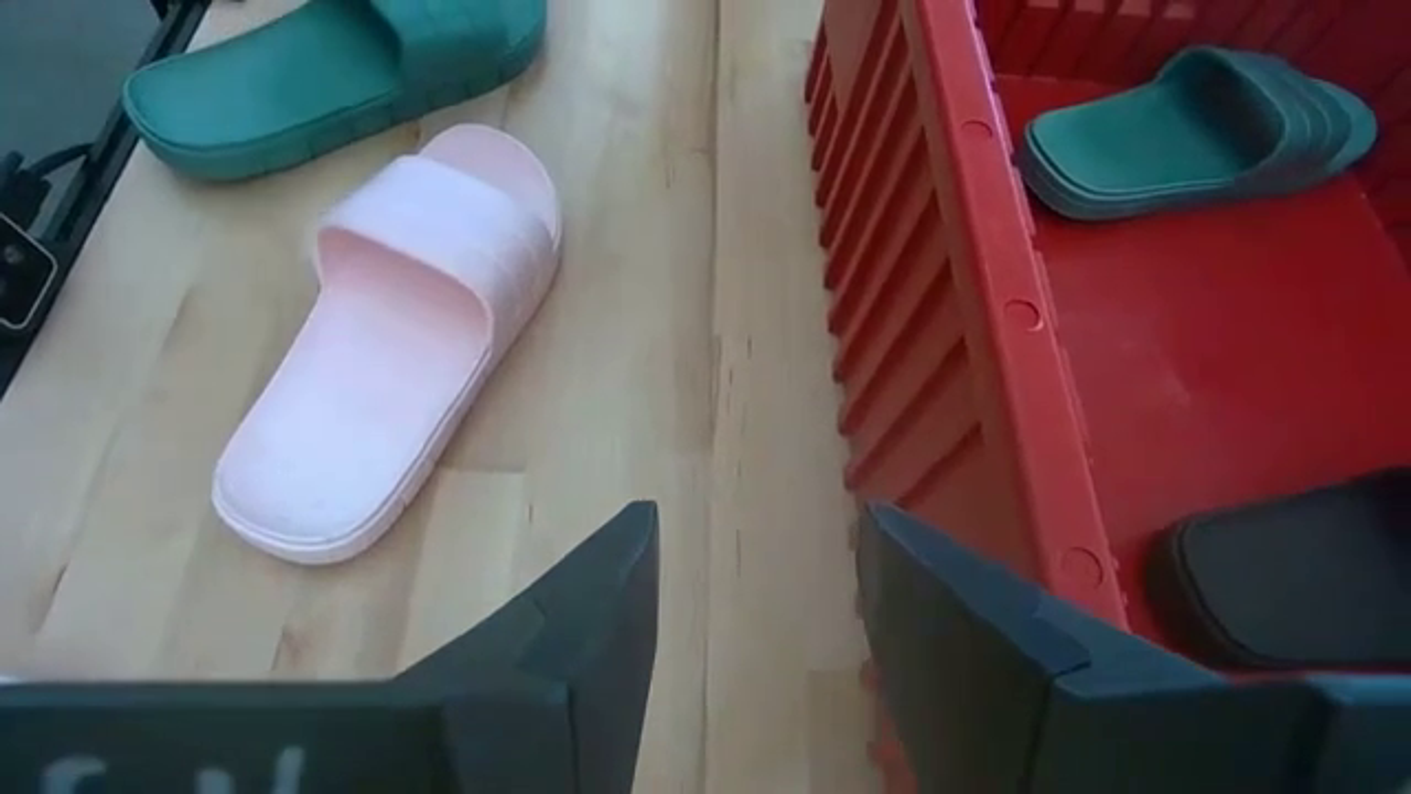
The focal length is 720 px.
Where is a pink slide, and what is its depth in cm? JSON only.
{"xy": [437, 241], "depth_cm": 33.1}
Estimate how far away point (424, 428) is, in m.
0.323
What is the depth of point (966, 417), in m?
0.221
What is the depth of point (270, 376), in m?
0.354
